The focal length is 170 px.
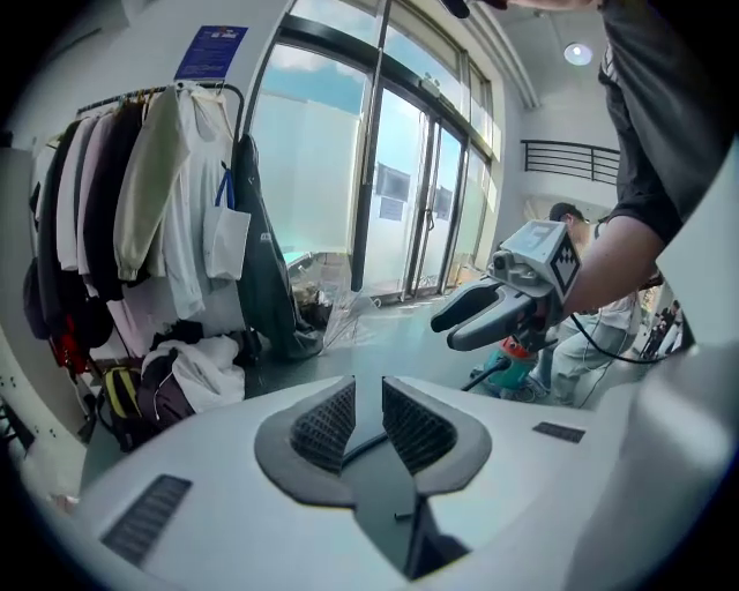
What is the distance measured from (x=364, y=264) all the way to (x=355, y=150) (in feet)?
3.457

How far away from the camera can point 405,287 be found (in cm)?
215.0

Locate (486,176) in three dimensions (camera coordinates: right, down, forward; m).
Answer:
(2.041, -2.047, 2.373)

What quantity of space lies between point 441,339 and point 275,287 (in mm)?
1419

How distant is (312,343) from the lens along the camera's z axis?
1.083 m

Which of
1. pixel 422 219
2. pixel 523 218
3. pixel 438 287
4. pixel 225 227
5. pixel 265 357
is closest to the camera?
pixel 225 227

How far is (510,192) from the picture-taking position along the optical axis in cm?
248.3

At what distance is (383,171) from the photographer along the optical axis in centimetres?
143.9

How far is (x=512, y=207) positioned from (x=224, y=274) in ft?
14.091

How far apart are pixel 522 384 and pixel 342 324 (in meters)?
1.406

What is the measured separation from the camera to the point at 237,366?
728 millimetres

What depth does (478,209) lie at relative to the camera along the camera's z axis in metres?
2.571

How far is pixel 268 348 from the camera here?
44.08 inches

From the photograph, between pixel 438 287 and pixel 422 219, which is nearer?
pixel 422 219

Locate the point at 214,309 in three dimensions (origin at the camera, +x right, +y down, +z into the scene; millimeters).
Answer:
(-920, 101, 830)

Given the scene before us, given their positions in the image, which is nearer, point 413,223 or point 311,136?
point 311,136

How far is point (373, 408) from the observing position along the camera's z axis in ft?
2.777
